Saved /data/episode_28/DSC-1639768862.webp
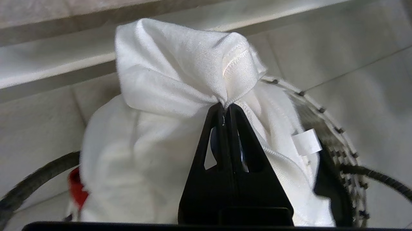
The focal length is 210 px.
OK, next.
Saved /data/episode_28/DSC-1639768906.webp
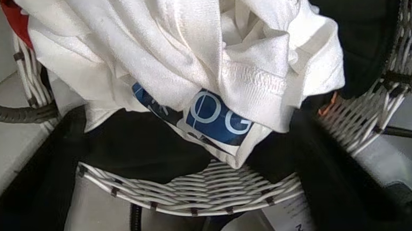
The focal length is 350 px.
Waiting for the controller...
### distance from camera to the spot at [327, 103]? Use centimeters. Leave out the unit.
39.7

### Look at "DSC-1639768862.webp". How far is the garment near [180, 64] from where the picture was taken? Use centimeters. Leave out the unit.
14.1

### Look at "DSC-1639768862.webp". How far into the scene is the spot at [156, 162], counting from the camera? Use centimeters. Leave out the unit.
14.5

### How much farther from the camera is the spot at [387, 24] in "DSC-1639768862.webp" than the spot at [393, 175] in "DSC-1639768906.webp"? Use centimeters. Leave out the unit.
37.6

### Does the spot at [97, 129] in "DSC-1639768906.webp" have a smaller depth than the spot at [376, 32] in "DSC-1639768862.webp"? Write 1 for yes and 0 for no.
1

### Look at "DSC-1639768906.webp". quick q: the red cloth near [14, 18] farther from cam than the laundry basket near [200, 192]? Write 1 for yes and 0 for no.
0

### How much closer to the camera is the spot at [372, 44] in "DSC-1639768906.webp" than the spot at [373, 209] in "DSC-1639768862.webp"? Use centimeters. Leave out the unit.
35.5

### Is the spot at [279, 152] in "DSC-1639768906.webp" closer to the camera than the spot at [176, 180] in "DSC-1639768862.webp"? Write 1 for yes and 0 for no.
0

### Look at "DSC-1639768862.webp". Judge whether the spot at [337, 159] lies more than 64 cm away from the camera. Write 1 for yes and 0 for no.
0

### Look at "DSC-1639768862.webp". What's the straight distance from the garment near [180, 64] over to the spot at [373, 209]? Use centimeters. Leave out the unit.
91.7

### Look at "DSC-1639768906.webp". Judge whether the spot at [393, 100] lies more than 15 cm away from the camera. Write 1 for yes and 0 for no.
1

